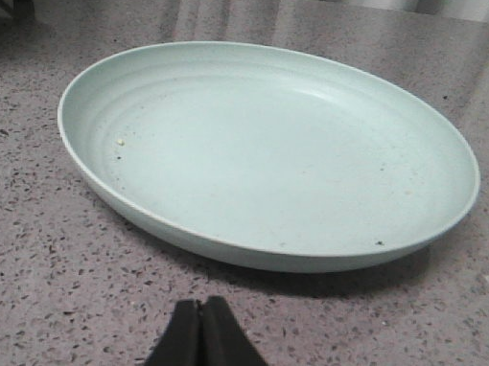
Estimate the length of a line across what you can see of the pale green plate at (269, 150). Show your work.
Real size ≈ 18.2 cm
Edge pixels: (58, 118), (477, 198)
Size in the image = √((477 − 58)² + (198 − 118)²) = 427 px
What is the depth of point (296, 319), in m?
0.173
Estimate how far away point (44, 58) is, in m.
0.331
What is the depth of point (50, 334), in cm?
15.7
